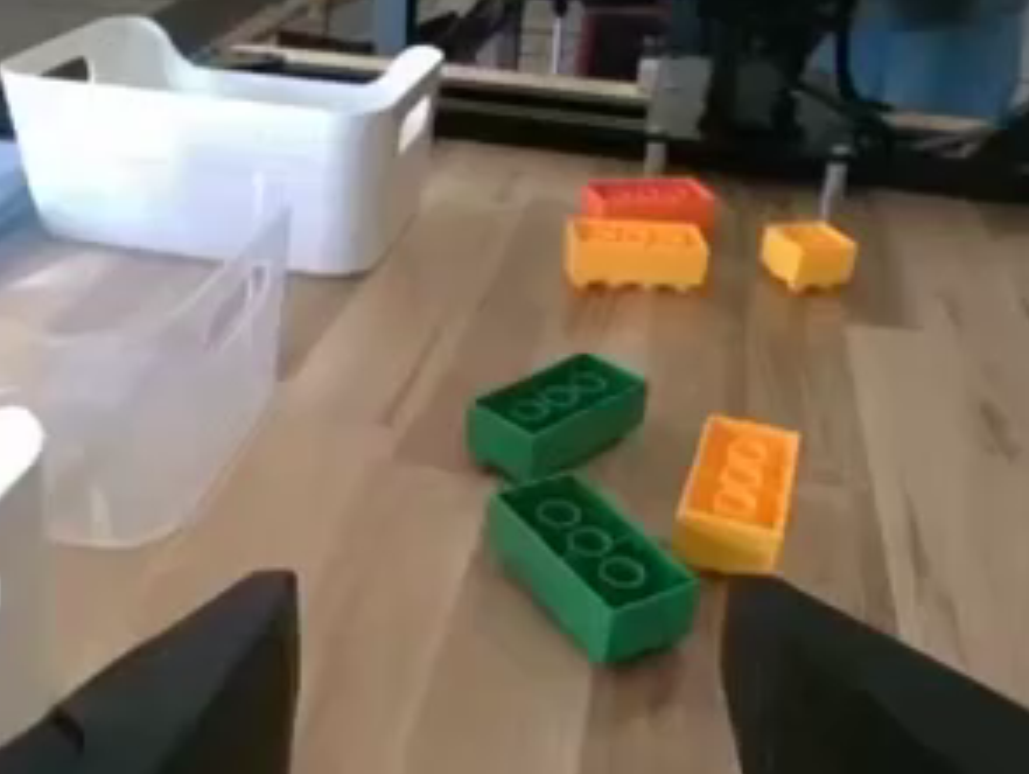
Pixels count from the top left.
Moving the white bin located at 152,131 away from the photo's centre by pushing: which side is the pusher on, right or left?
A) right
B) left
A) right
Of the left or right border of the picture, which does the white bin located at 152,131 sit nearer to?
A) right
B) left
B) left
